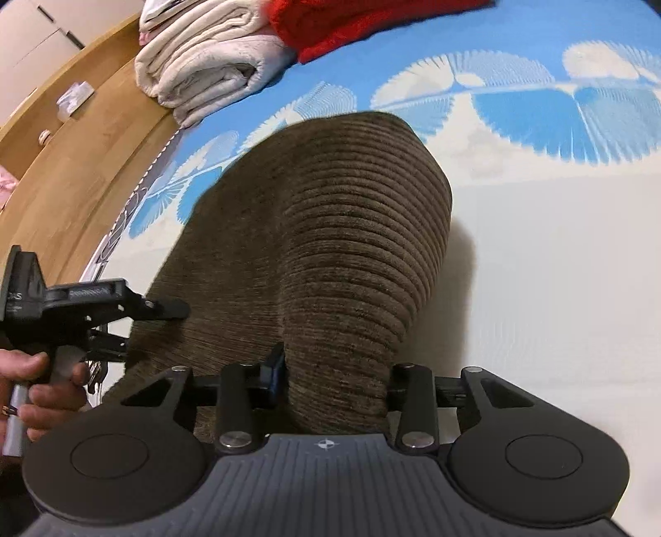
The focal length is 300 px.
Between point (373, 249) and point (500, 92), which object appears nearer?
point (373, 249)

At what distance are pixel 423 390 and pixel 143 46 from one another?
1373mm

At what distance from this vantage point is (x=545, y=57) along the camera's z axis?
0.924 feet

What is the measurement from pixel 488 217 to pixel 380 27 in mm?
683

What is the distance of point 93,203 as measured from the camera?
2.777 ft

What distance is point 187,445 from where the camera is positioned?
5.2 cm

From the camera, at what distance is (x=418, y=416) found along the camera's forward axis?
67 mm

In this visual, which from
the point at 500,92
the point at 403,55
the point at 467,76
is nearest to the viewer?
the point at 500,92

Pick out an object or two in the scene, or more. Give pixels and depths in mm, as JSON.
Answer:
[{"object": "bed", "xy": [536, 268], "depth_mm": 188}]

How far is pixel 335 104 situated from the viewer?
0.480 m

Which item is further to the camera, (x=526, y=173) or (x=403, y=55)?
(x=403, y=55)

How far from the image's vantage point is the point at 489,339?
184 mm

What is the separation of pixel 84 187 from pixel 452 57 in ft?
3.729

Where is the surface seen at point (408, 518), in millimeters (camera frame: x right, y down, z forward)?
(13, 38, 37)

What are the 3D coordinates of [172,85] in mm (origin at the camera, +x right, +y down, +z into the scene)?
(-531, -663, 830)

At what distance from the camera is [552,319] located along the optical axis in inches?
6.48

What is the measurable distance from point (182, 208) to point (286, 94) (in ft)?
1.172

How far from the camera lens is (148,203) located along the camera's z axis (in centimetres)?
78.5
